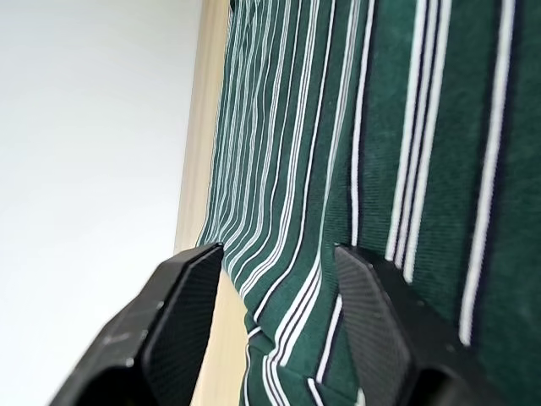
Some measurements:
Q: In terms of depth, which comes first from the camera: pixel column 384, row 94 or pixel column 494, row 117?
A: pixel column 494, row 117
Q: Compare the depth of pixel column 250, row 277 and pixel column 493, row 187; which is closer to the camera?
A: pixel column 493, row 187
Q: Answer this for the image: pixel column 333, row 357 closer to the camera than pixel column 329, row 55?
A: Yes.
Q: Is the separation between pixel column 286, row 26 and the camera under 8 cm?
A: No.
